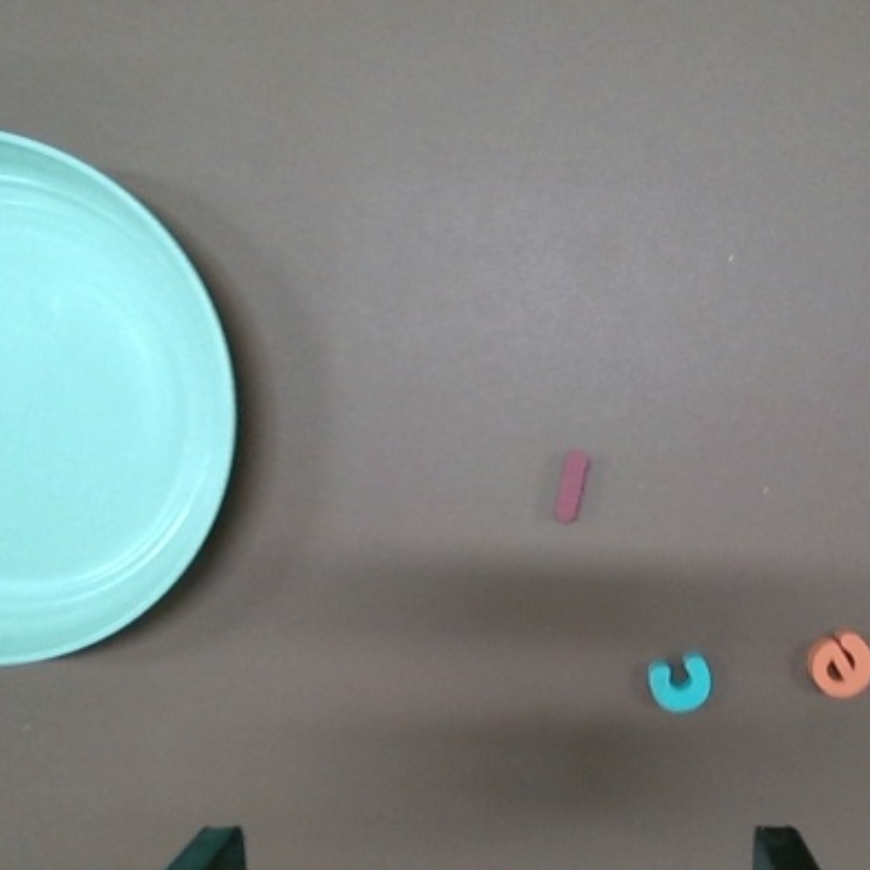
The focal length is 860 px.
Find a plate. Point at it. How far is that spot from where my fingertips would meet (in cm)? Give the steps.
Where the fingertips would meet: pixel (502, 845), depth: about 16.4 cm
Plate: pixel (40, 377), depth: about 33.4 cm
Forward = object depth - fingertip depth = 33.4 - 16.4 = 17.0 cm
Right of the fingertips: about -19.2 cm
Down from the fingertips: about -11.9 cm
Total distance = sqrt(forward^2 + right^2 + down^2) = sqrt(17.0^2 + (-19.2)^2 + (-11.9)^2) = 28.3 cm
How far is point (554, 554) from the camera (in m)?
0.349
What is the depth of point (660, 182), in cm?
33.3
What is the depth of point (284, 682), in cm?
35.5
